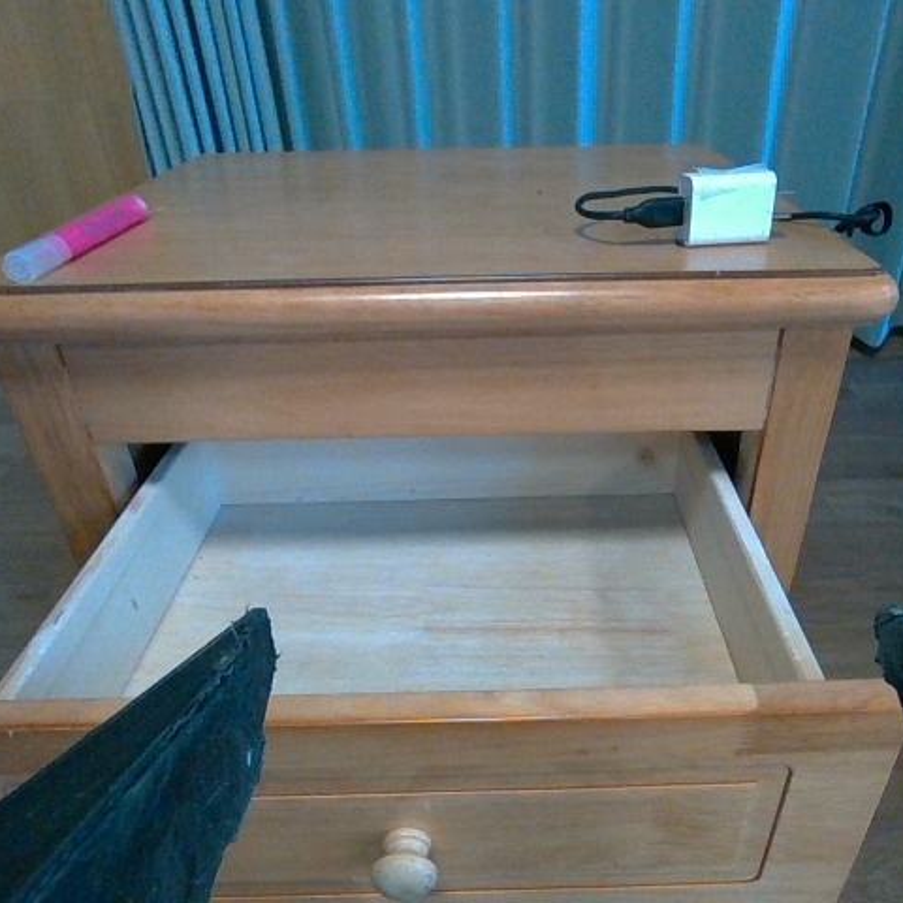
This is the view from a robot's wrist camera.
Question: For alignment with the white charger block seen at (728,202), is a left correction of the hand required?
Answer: no

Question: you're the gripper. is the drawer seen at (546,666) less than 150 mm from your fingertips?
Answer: no

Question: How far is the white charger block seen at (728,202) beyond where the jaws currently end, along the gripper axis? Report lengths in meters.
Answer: 0.342 m

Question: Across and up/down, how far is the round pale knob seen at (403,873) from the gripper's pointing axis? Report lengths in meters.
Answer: left: 0.047 m and down: 0.201 m

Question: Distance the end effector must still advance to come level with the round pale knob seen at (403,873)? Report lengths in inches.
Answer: 3.4 in

